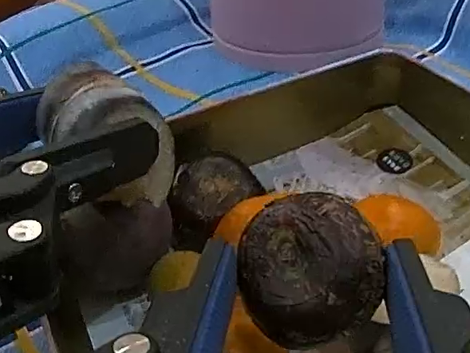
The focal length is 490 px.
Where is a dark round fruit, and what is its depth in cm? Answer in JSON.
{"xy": [310, 259], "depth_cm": 11.4}
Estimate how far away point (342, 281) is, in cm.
11.1
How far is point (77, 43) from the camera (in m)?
0.345
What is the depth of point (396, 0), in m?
0.414
